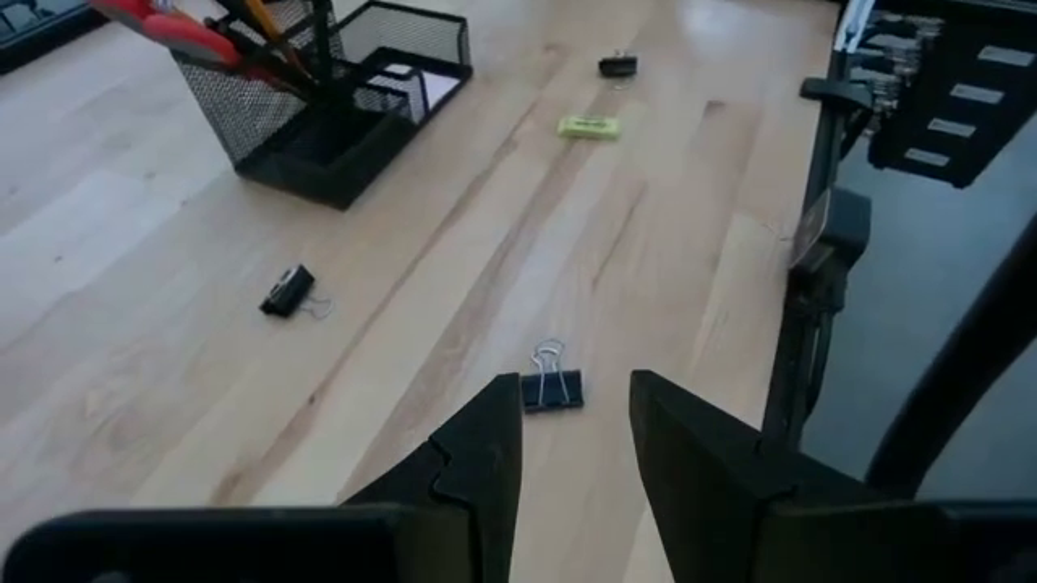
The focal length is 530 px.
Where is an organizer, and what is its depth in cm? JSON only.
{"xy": [315, 144], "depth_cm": 41.3}
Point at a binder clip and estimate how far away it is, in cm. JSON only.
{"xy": [553, 387], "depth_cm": 28.7}
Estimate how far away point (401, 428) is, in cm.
28.0
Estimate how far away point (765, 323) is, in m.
0.317
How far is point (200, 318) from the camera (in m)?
0.326
